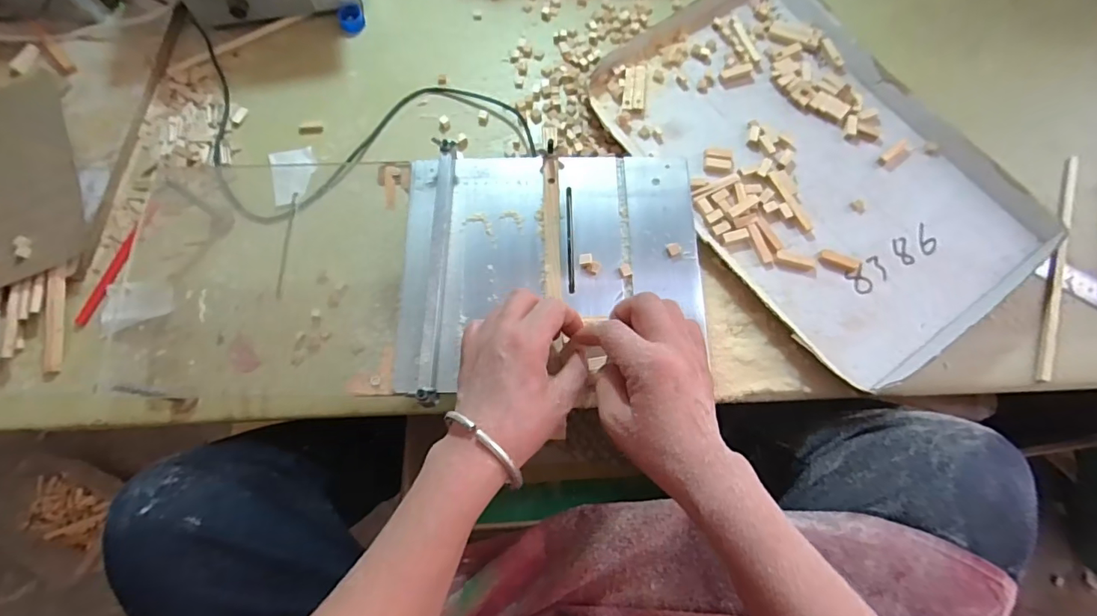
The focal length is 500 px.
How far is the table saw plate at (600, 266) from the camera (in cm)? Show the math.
Edge pixels: (402, 276), (701, 276)
Real size ~ 26.6 cm
Apparent size = 701 - 402 = 299 px
Depth = focal length * real size / apparent size = 500 * 26.6 / 299 = 44.5 cm
